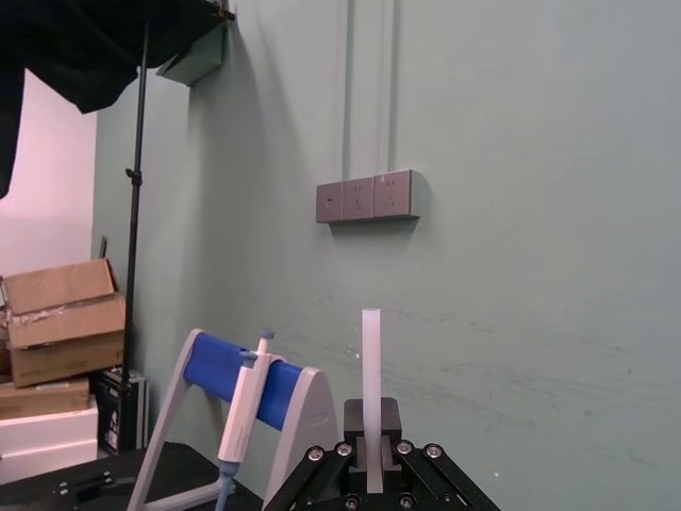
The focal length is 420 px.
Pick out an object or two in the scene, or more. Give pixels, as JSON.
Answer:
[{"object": "stirring rod", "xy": [371, 363]}]

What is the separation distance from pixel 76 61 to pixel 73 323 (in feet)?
3.297

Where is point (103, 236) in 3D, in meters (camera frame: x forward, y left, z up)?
(2.201, 1.274, 0.134)

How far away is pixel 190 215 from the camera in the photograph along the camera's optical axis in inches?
58.86

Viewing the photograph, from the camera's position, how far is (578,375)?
1.963 ft

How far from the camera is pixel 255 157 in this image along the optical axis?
47.61 inches

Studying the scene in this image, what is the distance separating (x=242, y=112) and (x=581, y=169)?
3.268ft

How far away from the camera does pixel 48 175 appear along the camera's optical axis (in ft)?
7.387

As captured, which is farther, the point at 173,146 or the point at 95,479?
the point at 173,146

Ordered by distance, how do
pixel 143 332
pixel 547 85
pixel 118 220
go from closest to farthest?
pixel 547 85
pixel 143 332
pixel 118 220

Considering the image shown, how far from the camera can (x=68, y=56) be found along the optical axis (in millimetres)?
1046

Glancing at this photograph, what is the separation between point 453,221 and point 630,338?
1.056ft

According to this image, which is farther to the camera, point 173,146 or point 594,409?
point 173,146

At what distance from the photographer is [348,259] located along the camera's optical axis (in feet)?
3.051

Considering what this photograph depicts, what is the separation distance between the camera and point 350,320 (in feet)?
3.014

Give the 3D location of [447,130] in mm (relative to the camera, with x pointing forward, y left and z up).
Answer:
(767, -188, 242)

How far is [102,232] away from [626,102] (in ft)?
7.852

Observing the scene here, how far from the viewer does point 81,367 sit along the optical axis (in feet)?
5.458
